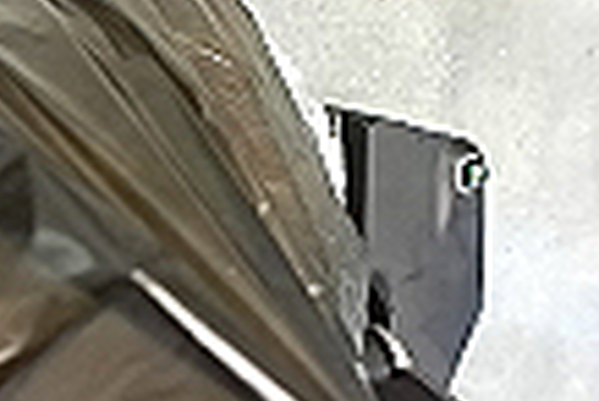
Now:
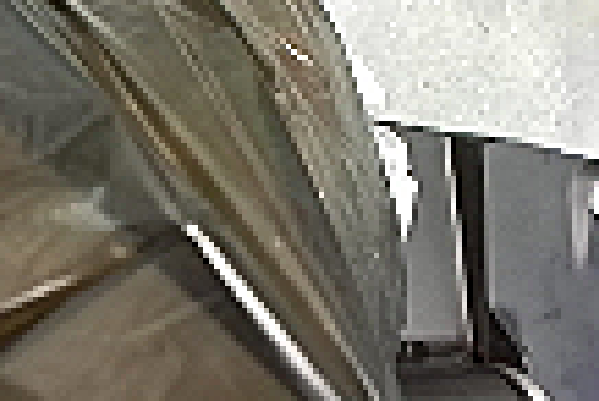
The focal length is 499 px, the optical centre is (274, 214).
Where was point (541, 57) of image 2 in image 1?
[429, 27]
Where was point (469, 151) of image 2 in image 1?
[357, 129]
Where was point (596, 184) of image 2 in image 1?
[459, 161]
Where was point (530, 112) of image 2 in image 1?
[416, 79]
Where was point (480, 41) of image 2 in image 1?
[376, 7]
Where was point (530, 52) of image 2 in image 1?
[420, 21]
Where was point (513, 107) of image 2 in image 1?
[402, 73]
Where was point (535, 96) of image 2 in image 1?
[422, 64]
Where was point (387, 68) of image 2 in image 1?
[289, 30]
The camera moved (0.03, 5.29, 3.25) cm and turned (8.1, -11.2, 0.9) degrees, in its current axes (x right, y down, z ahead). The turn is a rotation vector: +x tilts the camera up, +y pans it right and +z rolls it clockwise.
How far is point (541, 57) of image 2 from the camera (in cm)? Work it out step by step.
In image 1: (429, 27)
Lens distortion: small
Corrected for the turn = (429, 27) rotated by (-8.1, 11.2, -0.9) degrees = (532, 89)
Disparity in y = 89 − 57 = 32 px
Pixels from centre = 89 − 214 = -125 px
Depth = (focal length × move down − pixels from centre × move ahead) / disparity = (499 × 5.29 − (-125) × 3.25) / 32 = (2639.71 − (-406.25)) / 32 = 3045.96 / 32 = 95.2 cm
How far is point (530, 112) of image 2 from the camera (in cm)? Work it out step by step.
In image 1: (416, 79)
Lens distortion: small
Corrected for the turn = (416, 79) rotated by (-8.1, 11.2, -0.9) degrees = (521, 142)
Disparity in y = 142 − 112 = 30 px
Pixels from centre = 142 − 214 = -72 px
Depth = (focal length × move down − pixels from centre × move ahead) / disparity = (499 × 5.29 − (-72) × 3.25) / 30 = (2639.71 − (-234)) / 30 = 2873.71 / 30 = 95.8 cm
